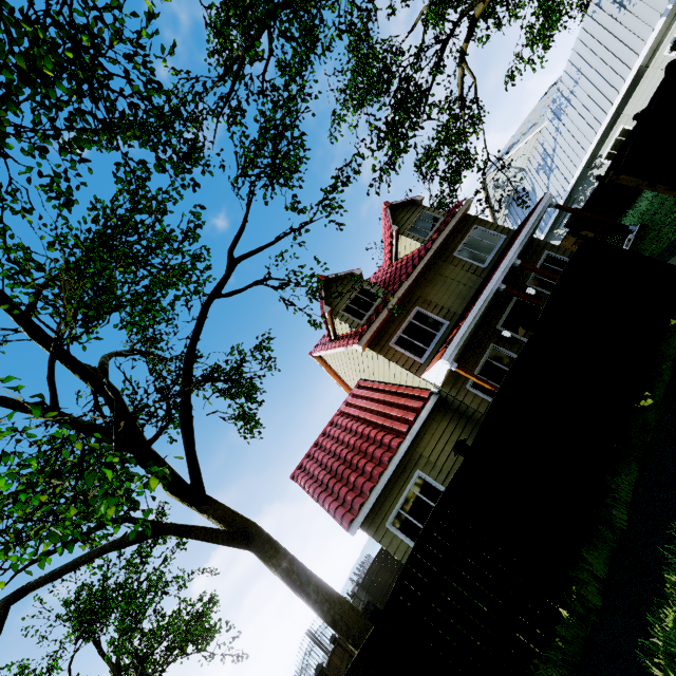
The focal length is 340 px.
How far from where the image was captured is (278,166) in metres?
10.5

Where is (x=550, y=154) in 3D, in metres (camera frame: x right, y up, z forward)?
(13.74, 11.83, 21.83)

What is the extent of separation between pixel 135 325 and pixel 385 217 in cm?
1140

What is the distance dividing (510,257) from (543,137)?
672 inches

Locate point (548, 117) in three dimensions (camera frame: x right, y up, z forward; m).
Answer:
(13.37, 13.98, 21.45)

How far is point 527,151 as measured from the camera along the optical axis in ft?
78.3

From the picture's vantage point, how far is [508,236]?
14219 millimetres

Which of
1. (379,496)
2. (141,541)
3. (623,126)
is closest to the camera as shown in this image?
(141,541)

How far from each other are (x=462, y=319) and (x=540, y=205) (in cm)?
545

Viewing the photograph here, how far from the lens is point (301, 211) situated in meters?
11.0

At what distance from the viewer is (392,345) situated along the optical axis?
12375 mm

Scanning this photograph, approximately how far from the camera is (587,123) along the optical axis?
1844 cm

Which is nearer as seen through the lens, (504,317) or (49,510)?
(49,510)

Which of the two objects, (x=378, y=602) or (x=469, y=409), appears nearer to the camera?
(x=469, y=409)

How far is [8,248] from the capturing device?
706cm

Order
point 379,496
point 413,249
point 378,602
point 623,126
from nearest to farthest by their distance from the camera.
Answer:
point 379,496
point 413,249
point 623,126
point 378,602

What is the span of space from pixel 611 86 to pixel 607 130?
84.0 inches

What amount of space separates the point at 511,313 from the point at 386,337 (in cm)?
473

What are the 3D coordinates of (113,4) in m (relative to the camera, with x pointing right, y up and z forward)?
(-4.26, 6.33, 6.42)

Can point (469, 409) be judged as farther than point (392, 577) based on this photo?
No

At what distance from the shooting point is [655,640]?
9.98ft

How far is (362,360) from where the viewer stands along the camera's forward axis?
1391cm

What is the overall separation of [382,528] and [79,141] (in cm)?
1267
